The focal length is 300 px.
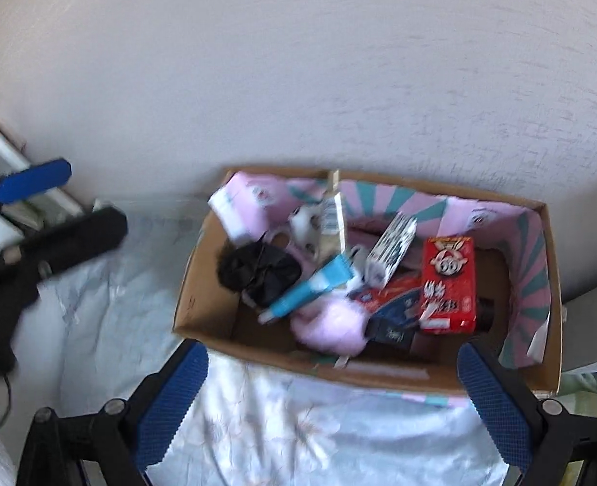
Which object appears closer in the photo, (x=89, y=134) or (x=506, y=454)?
(x=506, y=454)

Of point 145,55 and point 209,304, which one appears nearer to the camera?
point 145,55

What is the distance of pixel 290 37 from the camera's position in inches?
7.54

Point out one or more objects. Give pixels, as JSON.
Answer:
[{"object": "cardboard box", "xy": [434, 376]}]

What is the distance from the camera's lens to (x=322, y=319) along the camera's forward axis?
0.239 metres

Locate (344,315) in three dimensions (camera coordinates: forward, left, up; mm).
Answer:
(242, -38, -61)

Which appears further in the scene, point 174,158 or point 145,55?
point 174,158

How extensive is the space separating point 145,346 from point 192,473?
172 mm

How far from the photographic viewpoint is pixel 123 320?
0.368 m

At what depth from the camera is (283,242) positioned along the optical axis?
0.309m

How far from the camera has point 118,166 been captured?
12.42 inches

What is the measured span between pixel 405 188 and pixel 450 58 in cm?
12.3

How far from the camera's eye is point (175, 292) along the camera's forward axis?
0.364 metres

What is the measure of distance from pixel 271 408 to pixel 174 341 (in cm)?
14.8

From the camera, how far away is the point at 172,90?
23.0 centimetres

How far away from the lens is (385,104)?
0.782 feet

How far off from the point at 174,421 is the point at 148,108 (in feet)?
0.902

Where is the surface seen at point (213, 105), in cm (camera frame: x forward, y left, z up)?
(25.0, 8.2, 12.8)
